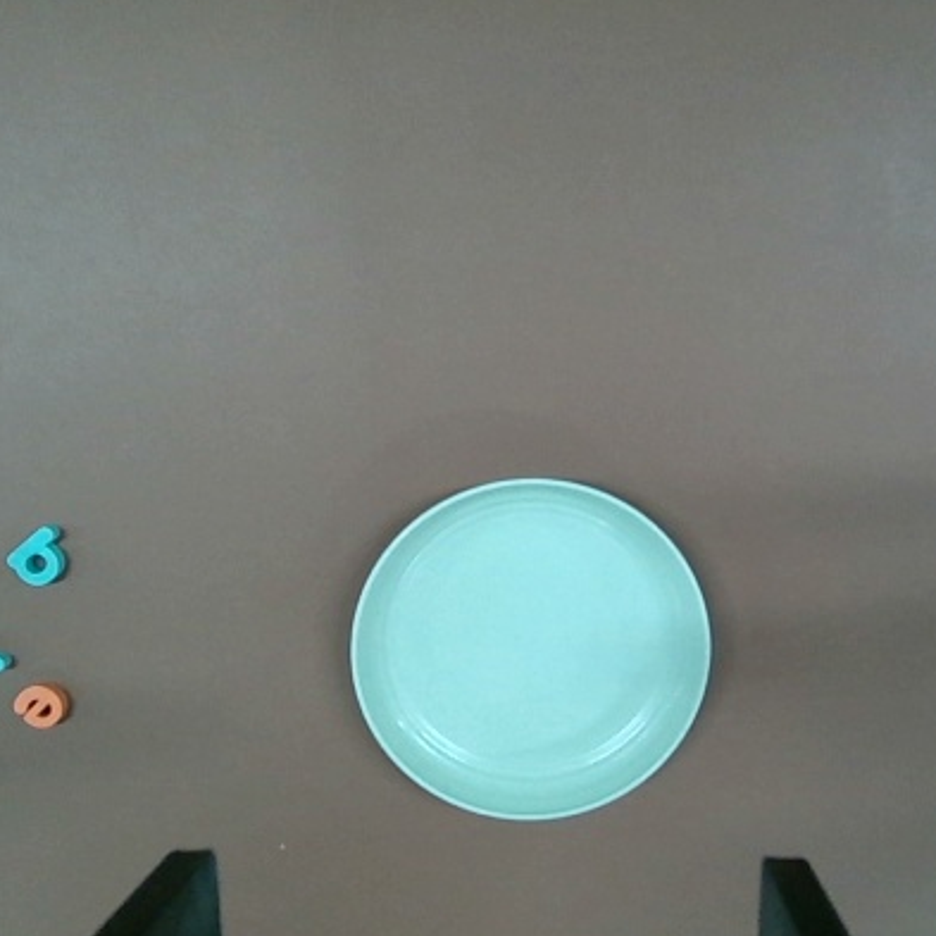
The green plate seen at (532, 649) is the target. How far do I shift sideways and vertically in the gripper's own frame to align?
Go 0.001 m to the left and 0.044 m down.
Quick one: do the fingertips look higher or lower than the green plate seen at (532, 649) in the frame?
The fingertips are lower in the frame.
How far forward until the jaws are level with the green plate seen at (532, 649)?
Something like 0.364 m.
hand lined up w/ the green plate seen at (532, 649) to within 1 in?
No.
